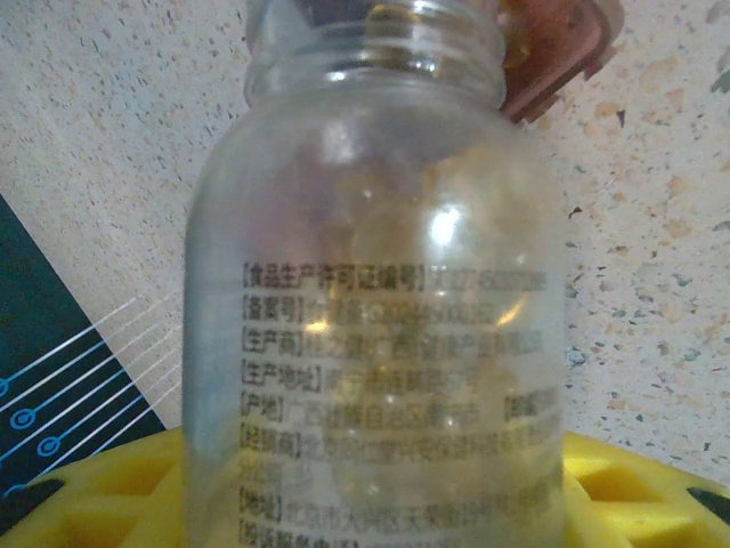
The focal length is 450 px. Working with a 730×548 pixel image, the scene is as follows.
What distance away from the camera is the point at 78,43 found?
0.562 feet

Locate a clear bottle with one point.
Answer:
(376, 308)

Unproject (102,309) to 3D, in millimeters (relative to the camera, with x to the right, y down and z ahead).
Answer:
(-218, 30, 365)

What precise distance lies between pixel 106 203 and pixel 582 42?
24.1 centimetres

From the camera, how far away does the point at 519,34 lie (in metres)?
0.083

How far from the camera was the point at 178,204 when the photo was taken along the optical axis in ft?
0.642

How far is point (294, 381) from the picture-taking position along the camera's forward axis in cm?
4.8

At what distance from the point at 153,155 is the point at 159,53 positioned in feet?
0.162

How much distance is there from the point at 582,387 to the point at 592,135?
0.071 m

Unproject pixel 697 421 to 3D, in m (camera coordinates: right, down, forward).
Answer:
(0.082, 0.037, 0.108)

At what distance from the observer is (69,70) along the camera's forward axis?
0.186m

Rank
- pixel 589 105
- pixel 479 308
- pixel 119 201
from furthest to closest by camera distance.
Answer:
pixel 119 201, pixel 589 105, pixel 479 308

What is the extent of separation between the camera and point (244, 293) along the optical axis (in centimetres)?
5.2

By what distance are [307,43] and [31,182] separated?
0.318m

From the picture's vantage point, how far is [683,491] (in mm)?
61

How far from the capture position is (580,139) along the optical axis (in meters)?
0.089

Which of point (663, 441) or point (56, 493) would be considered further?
point (663, 441)

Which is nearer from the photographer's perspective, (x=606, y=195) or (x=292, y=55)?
(x=292, y=55)
